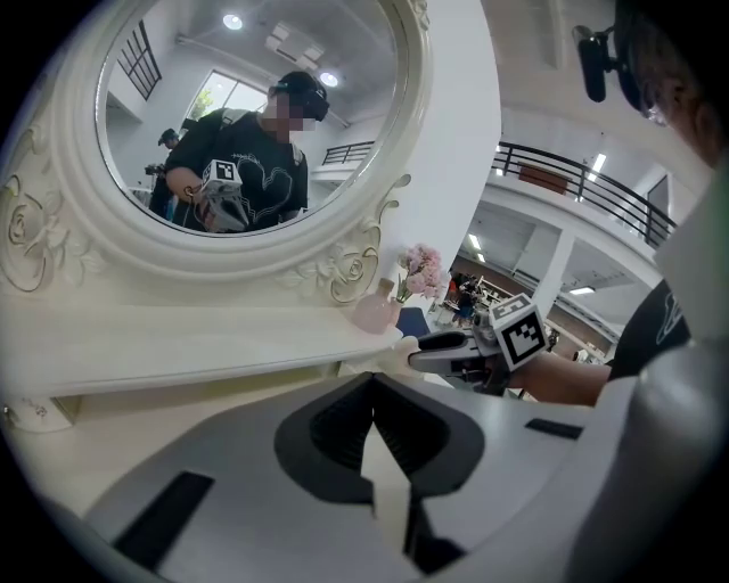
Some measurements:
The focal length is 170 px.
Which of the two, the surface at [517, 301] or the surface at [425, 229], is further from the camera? The surface at [425, 229]
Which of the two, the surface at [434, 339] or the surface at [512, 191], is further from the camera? The surface at [512, 191]
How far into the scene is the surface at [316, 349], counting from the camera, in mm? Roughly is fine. 232 mm
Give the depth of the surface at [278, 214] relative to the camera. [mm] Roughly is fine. 233 mm
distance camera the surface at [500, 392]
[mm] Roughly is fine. 189 mm
